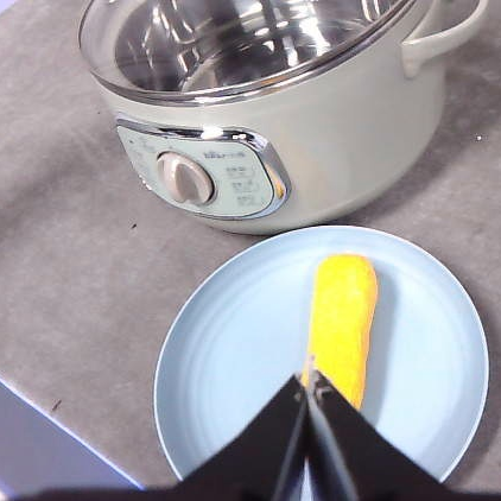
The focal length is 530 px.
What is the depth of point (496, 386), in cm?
31.1
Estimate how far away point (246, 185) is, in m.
0.336
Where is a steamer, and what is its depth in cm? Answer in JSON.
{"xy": [335, 132], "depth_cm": 32.2}
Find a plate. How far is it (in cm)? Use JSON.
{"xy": [217, 357], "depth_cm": 35.8}
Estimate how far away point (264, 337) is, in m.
0.360
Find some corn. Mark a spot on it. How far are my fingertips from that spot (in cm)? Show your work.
Where the fingertips would meet: pixel (308, 386), depth ≈ 13.4 cm
Corn: pixel (343, 322), depth ≈ 32.3 cm
Ahead = object depth - fingertip depth = 32.3 - 13.4 = 18.9 cm
Right of the fingertips ≈ 2.1 cm
Down from the fingertips ≈ -0.2 cm
Distance = √(ahead² + right² + down²) = √(18.9² + 2.1² + (-0.2)²) = 19.0 cm
